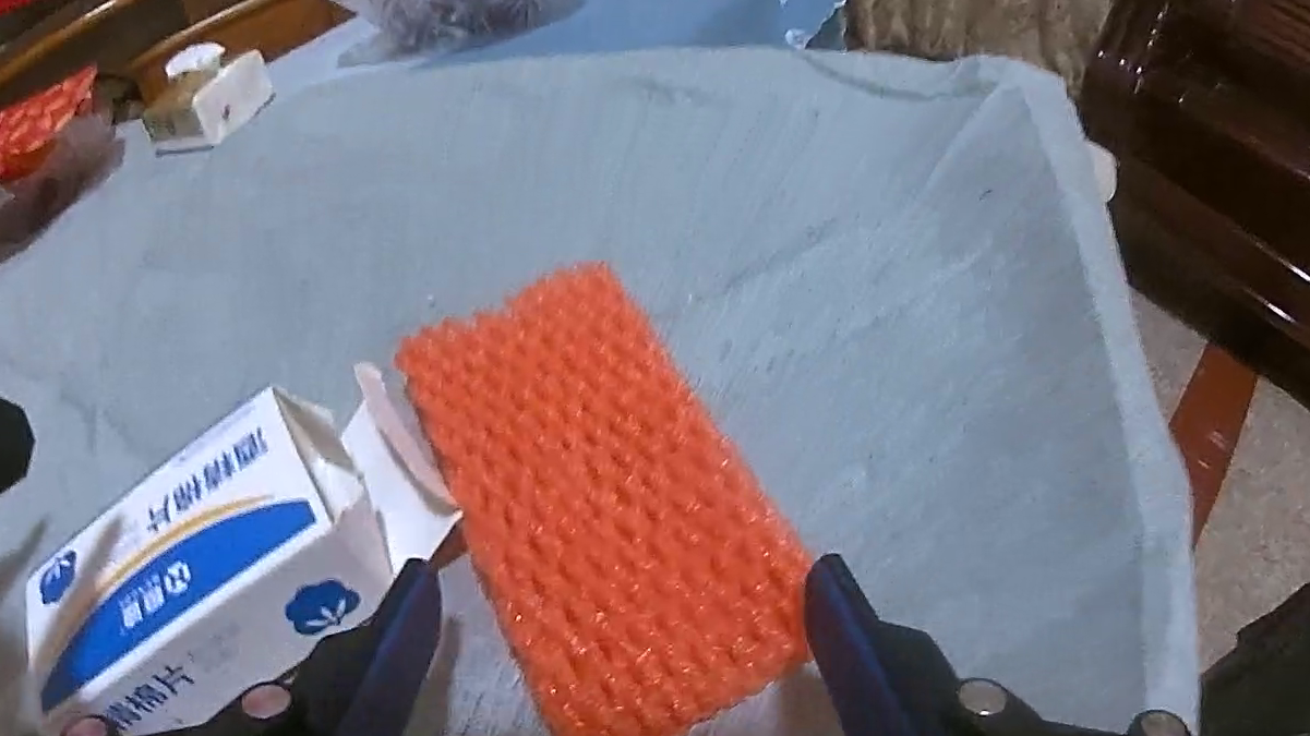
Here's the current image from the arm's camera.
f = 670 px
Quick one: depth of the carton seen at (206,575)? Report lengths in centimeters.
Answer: 12.3 centimeters
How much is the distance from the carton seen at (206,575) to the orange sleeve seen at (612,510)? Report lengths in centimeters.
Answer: 9.3 centimeters
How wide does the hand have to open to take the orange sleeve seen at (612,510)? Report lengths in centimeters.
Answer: 6.5 centimeters
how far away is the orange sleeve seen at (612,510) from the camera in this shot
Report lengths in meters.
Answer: 0.146 meters
